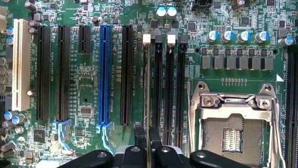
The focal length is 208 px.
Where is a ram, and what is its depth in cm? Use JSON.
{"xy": [147, 88], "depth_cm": 18.5}
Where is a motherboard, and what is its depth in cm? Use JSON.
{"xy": [88, 88], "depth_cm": 19.8}
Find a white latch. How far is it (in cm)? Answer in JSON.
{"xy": [146, 38], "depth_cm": 17.6}
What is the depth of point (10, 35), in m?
0.199
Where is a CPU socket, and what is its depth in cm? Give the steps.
Location: (230, 130)
Edges: (188, 127), (279, 129)
Size in pixels = √((279 − 188)² + (129 − 127)²) = 91 px
Real size ≈ 7.5 cm
Depth = focal length × real size ÷ size in pixels = 208 × 7.5 ÷ 91 = 17.1 cm
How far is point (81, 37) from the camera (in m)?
0.190
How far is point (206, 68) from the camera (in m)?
0.184
